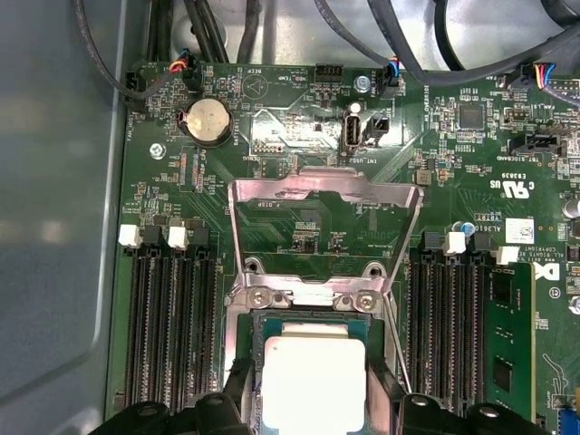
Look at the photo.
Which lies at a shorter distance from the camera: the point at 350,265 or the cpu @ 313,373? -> The cpu @ 313,373.
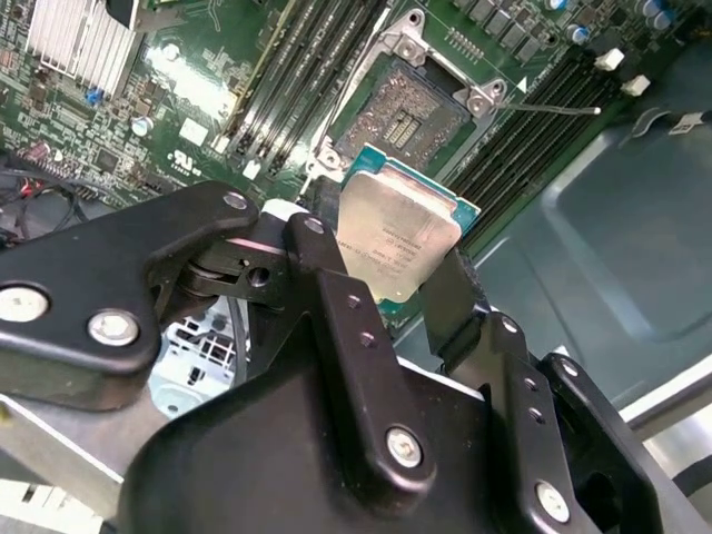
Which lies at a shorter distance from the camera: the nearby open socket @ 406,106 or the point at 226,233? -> The point at 226,233.
